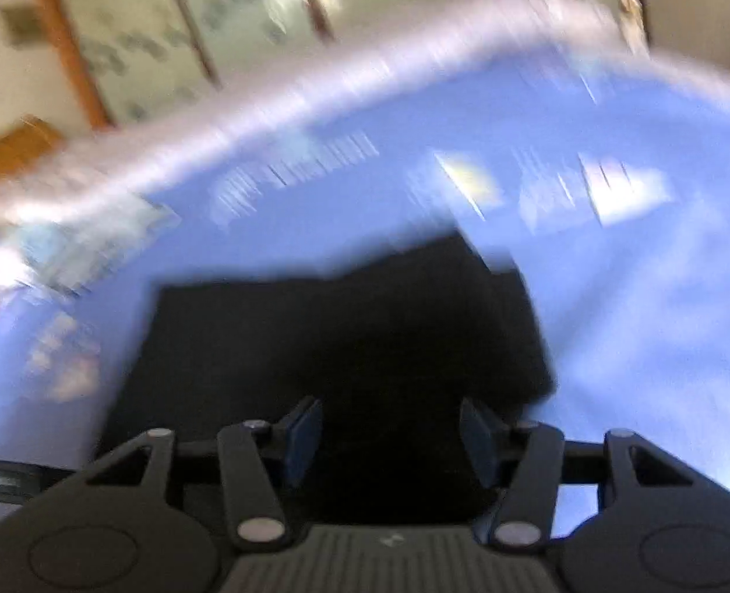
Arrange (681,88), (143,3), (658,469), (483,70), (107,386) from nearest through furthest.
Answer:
(658,469) < (107,386) < (681,88) < (483,70) < (143,3)

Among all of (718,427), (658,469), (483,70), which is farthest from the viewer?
(483,70)

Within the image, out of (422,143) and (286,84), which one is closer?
(422,143)

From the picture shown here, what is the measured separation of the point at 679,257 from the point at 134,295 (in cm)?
58.2

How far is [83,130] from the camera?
6.176 feet

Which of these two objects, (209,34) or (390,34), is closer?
(390,34)

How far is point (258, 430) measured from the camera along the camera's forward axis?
9.2 centimetres

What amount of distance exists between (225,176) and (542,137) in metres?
0.57

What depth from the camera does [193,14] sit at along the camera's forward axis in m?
1.81

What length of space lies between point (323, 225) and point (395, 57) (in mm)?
572

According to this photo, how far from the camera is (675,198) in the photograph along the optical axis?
11.15 inches

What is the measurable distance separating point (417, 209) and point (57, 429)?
427 mm

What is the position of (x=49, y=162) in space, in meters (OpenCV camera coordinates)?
(-1.308, -0.553, 1.377)

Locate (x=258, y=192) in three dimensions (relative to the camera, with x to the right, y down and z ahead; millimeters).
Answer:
(-160, -156, 626)

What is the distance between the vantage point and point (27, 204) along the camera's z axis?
976mm

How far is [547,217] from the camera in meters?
0.33

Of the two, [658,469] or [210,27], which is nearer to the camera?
[658,469]

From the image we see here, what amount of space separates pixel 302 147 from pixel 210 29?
1.78 metres

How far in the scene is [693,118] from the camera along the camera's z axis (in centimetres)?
37.3

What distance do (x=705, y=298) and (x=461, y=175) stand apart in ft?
0.95

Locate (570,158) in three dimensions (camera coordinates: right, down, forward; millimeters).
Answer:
(209, -144, 395)

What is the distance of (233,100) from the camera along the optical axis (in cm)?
107.9

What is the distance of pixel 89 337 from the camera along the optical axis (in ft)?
1.54
